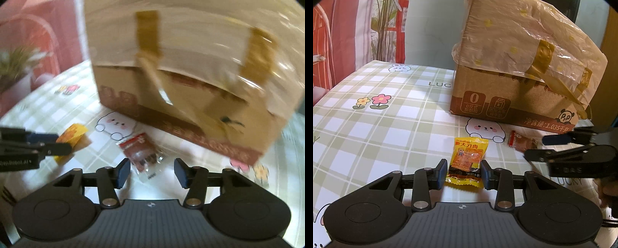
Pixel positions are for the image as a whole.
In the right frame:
1. Does the yellow snack packet near (467,162) fall at a range of less than 300 millimetres from the camera?
A) No
B) Yes
B
2. Checking: how far is the big cardboard box near (513,91) from the red-brown snack packet near (521,142)?
A) 86 millimetres
B) 52 millimetres
A
3. Compared to the tablecloth near (379,124), how much farther from the lens is the red-brown snack packet near (521,142)?
A) 31 millimetres
B) 18 millimetres
A
4. Which is further off, point (495,49) or point (529,114)?
A) point (529,114)
B) point (495,49)
A
5. Estimate the camera's range to point (447,229).
A) 46 millimetres
B) 16 millimetres
C) 27 millimetres
A
6. Please determine whether point (553,165) is closer to the camera than point (578,79).
A) Yes
B) No
A
